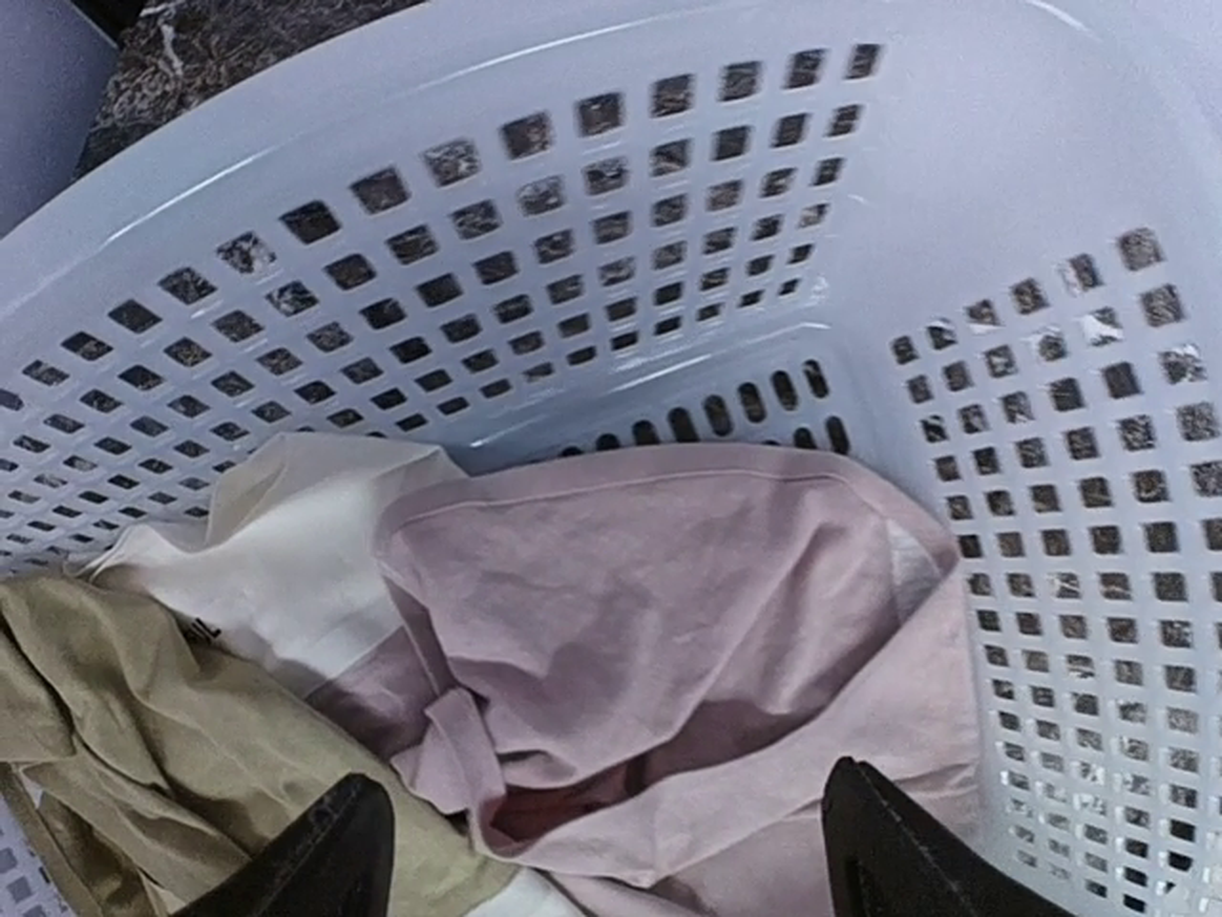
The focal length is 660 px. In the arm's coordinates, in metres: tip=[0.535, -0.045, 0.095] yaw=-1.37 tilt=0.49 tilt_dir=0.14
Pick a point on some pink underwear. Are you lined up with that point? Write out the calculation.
Pink underwear: pixel (669, 631)
Where the gripper would land: (602, 712)
Offset right in the picture: about 0.016 m
Offset up in the picture: about 0.018 m
Picture right, in the arm's axes = (cos(yaw), sin(yaw)) = (cos(-1.37), sin(-1.37)) = (0.199, -0.980)
Picture up, in the arm's axes = (-sin(yaw), cos(yaw)) = (0.980, 0.199)
Move = offset right * picture right + offset up * picture up = 0.016 * (0.199, -0.980) + 0.018 * (0.980, 0.199) = (0.021, -0.012) m
New position = tip + move = (0.535, -0.045) + (0.021, -0.012) = (0.556, -0.057) m
Length of the move = sqrt(0.021^2 + (-0.012)^2) = 0.024 m
Lined up (within 0.02 m)? 0.024 >= 0.02, so no
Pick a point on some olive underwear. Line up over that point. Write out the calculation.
Olive underwear: pixel (134, 726)
Where the gripper would land: (602, 712)
Offset right in the picture: about -0.126 m
Offset up in the picture: about -0.011 m
Picture right, in the arm's axes = (cos(yaw), sin(yaw)) = (cos(-1.37), sin(-1.37)) = (0.199, -0.980)
Picture up, in the arm's axes = (-sin(yaw), cos(yaw)) = (0.980, 0.199)
Move = offset right * picture right + offset up * picture up = -0.126 * (0.199, -0.980) + (-0.011) * (0.980, 0.199) = (-0.036, 0.121) m
New position = tip + move = (0.535, -0.045) + (-0.036, 0.121) = (0.499, 0.076) m
Length of the move = sqrt((-0.036)^2 + 0.121^2) = 0.126 m
Lined up to begin with (within 0.02 m)? 0.126 >= 0.02, so no
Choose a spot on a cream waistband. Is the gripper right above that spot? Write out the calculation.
Cream waistband: pixel (287, 553)
Where the gripper would land: (602, 712)
Offset right in the picture: about -0.074 m
Offset up in the picture: about 0.037 m
Picture right, in the arm's axes = (cos(yaw), sin(yaw)) = (cos(-1.37), sin(-1.37)) = (0.199, -0.980)
Picture up, in the arm's axes = (-sin(yaw), cos(yaw)) = (0.980, 0.199)
Move = offset right * picture right + offset up * picture up = -0.074 * (0.199, -0.980) + 0.037 * (0.980, 0.199) = (0.022, 0.080) m
New position = tip + move = (0.535, -0.045) + (0.022, 0.080) = (0.557, 0.035) m
Length of the move = sqrt(0.022^2 + 0.080^2) = 0.083 m
Lined up (within 0.02 m)? 0.083 >= 0.02, so no
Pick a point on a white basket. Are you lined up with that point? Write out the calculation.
White basket: pixel (575, 230)
Where the gripper would land: (602, 712)
Offset right in the picture: about -0.004 m
Offset up in the picture: about 0.093 m
Picture right, in the arm's axes = (cos(yaw), sin(yaw)) = (cos(-1.37), sin(-1.37)) = (0.199, -0.980)
Picture up, in the arm's axes = (-sin(yaw), cos(yaw)) = (0.980, 0.199)
Move = offset right * picture right + offset up * picture up = -0.004 * (0.199, -0.980) + 0.093 * (0.980, 0.199) = (0.090, 0.022) m
New position = tip + move = (0.535, -0.045) + (0.090, 0.022) = (0.625, -0.023) m
Length of the move = sqrt(0.090^2 + 0.022^2) = 0.093 m
Lined up (within 0.02 m)? 0.093 >= 0.02, so no
